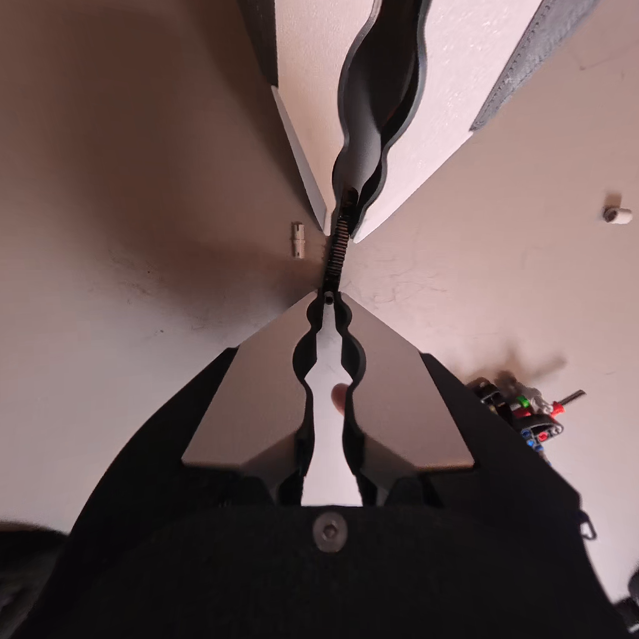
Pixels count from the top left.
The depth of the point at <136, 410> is 0.18 meters.
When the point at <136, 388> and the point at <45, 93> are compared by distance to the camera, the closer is the point at <45, 93>.
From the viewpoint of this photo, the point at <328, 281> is 0.15 meters away.
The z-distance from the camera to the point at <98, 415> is 0.18 meters.
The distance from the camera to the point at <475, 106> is 0.09 meters.
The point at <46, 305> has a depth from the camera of 0.16 meters.
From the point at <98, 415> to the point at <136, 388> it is 0.03 meters.
